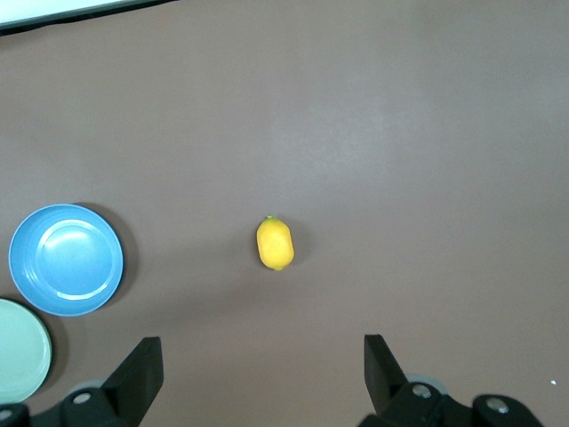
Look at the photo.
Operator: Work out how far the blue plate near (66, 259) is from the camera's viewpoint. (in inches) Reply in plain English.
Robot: From the viewpoint of this photo, the blue plate near (66, 259) is 23.9 in away.
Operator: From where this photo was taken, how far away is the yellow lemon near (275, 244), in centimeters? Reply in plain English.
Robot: Relative to the camera, the yellow lemon near (275, 244) sits at a depth of 55.6 cm.
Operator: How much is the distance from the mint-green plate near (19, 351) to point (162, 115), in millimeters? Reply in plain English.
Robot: As the crow flies, the mint-green plate near (19, 351) to point (162, 115) is 501 mm.
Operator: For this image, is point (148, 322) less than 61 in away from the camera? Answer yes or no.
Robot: Yes.
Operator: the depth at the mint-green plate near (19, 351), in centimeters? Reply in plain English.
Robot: The distance from the camera to the mint-green plate near (19, 351) is 62.0 cm.
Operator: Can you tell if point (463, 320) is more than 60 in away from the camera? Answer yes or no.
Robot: No.
